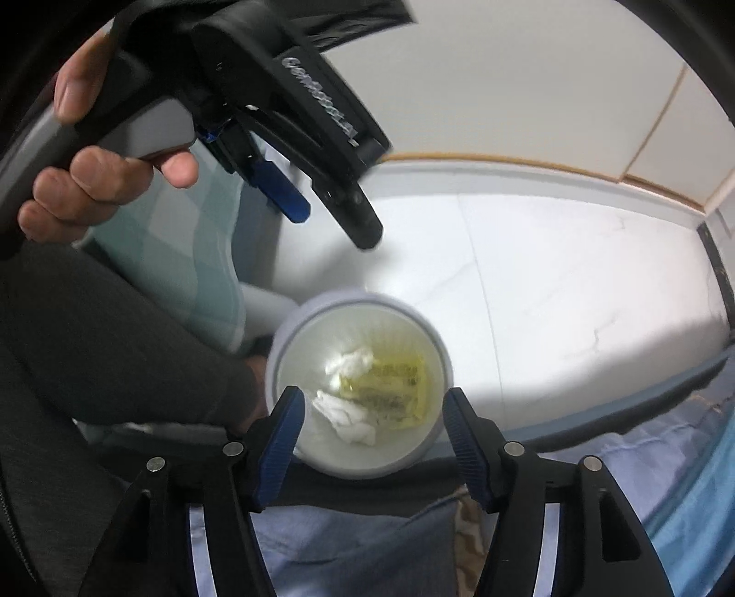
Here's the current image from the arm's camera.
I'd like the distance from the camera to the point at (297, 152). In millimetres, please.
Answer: about 95 mm
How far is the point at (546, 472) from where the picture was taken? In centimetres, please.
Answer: about 6.2 cm
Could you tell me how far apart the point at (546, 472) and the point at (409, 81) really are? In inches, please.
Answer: about 21.5 in
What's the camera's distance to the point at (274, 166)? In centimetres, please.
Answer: about 17.3 cm
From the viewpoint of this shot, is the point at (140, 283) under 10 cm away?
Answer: no
